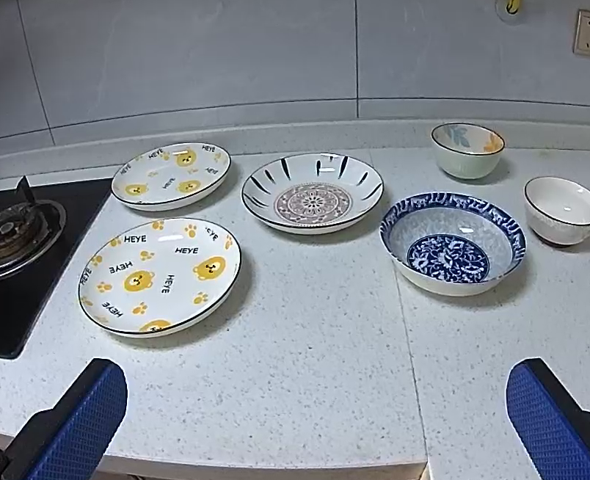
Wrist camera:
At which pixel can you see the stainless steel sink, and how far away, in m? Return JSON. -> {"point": null, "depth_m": null}
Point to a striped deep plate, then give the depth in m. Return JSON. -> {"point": [312, 193], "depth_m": 0.673}
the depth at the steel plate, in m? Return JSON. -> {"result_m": null}
